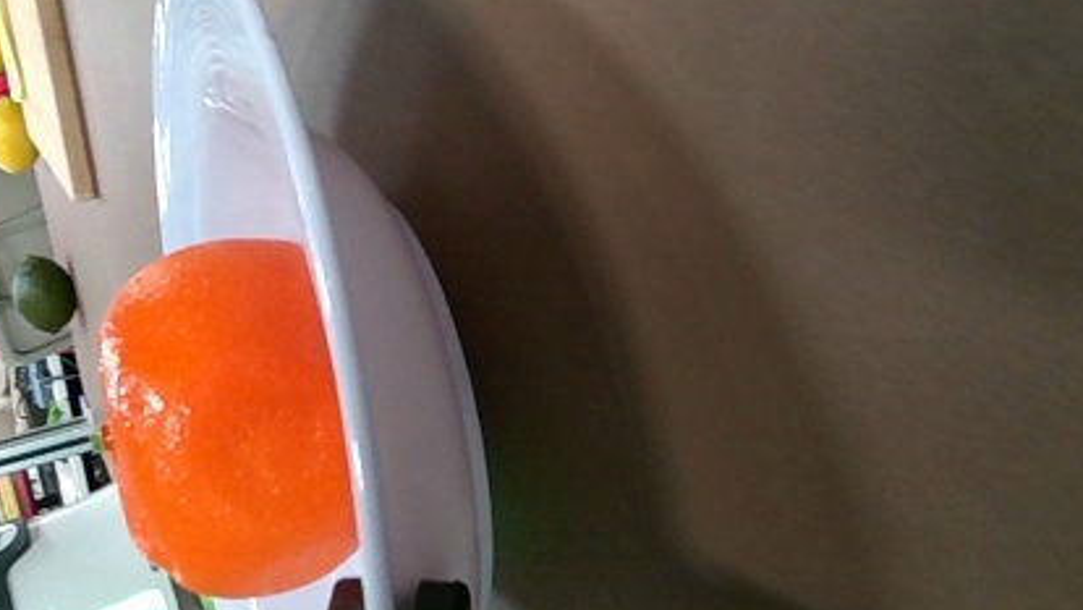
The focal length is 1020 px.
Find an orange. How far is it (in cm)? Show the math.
Position in the image: (228, 448)
Opposite edges: (193, 247), (249, 596)
Span in the image = √((249 - 193)² + (596 - 247)²) = 353 px
Actual span ≈ 6.7 cm
Distance = focal length × actual span / span in the image = 1020 × 6.7 / 353 = 19.4 cm
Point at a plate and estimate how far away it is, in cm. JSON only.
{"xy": [239, 166], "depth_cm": 24.6}
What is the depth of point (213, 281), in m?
0.190
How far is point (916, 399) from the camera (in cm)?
10.8
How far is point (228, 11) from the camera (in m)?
0.199
